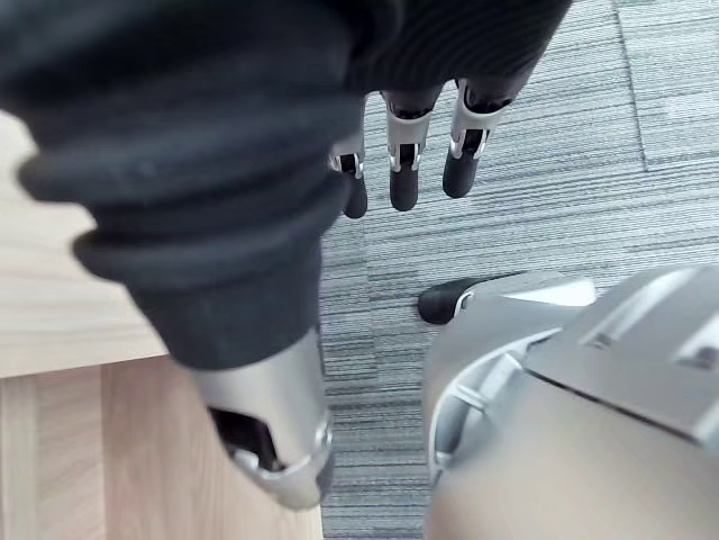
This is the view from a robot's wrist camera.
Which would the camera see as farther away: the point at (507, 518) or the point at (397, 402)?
point at (397, 402)

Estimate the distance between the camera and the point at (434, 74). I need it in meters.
0.07

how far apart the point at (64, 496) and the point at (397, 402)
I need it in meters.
0.52

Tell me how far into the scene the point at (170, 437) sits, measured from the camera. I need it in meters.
0.55

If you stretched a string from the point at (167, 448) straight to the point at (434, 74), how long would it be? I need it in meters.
0.65

